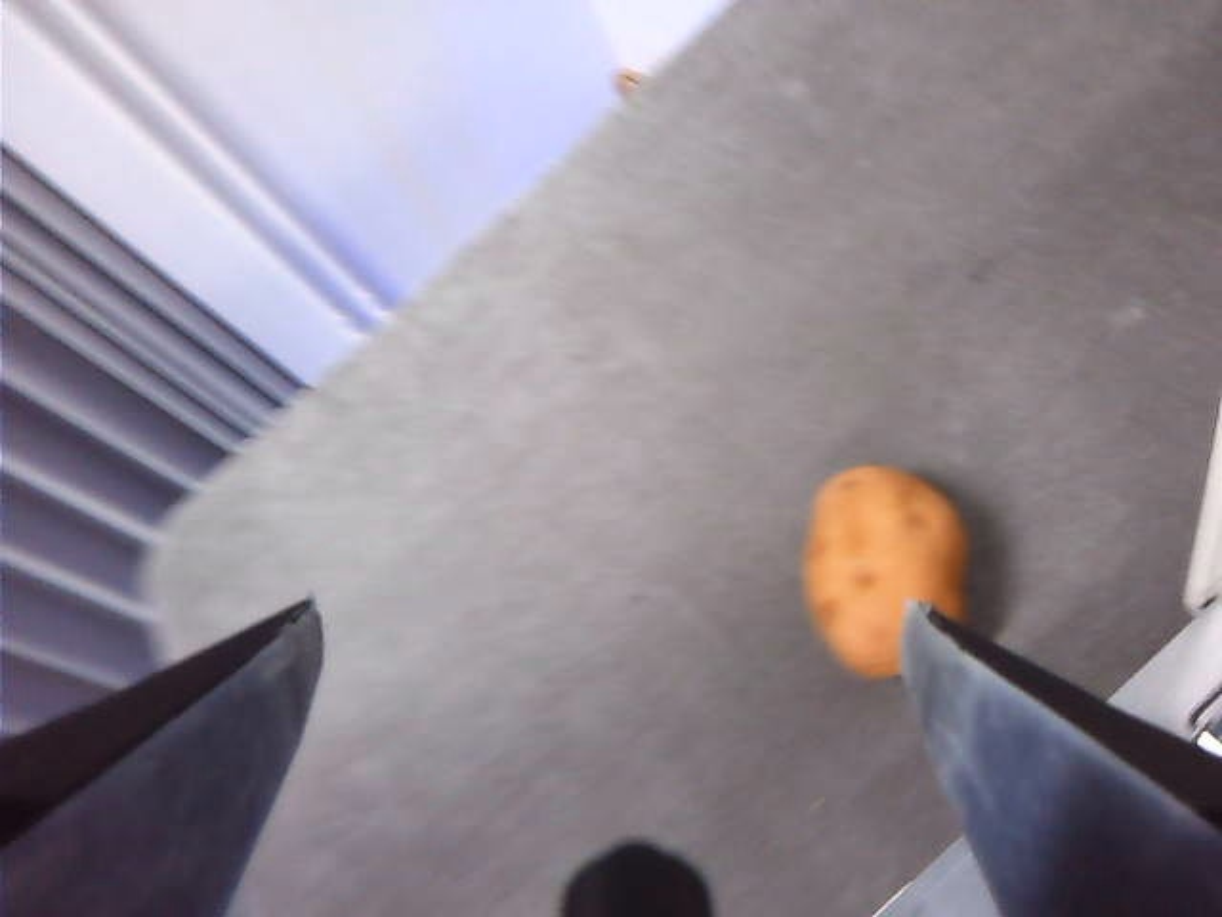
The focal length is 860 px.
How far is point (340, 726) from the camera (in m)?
0.467
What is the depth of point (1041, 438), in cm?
37.4
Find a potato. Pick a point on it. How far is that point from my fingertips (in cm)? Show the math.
Where the fingertips would meet: pixel (625, 621), depth ≈ 13.4 cm
Potato: pixel (888, 535), depth ≈ 33.5 cm
Ahead = object depth - fingertip depth = 33.5 - 13.4 = 20.1 cm
Right of the fingertips ≈ 10.2 cm
Down from the fingertips ≈ 0.5 cm
Total distance = √(ahead² + right² + down²) = √(20.1² + 10.2² + 0.5²) = 22.5 cm
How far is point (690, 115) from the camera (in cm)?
58.1
